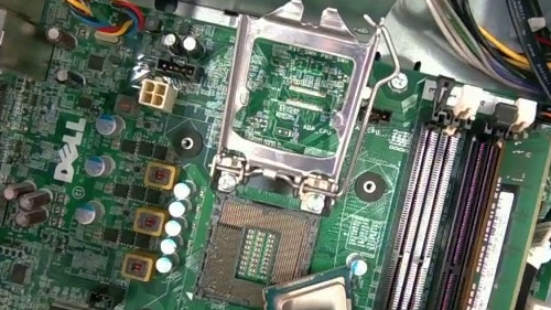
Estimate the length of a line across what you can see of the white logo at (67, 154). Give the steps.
Real size ≈ 2.4 cm
Edge pixels: (61, 180), (76, 123)
Apparent size = √((76 - 61)² + (180 - 123)²) = 59 px
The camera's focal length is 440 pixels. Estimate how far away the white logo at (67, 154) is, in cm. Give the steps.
Depth = focal length · real size / apparent size = 440 · 2.4 / 59 = 17.9 cm
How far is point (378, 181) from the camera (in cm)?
17.7
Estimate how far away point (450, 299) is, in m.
0.170
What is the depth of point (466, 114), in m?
0.162
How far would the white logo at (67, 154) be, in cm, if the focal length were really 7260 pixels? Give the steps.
Depth = focal length · real size / apparent size = 7260 · 2.4 / 59 = 295.3 cm
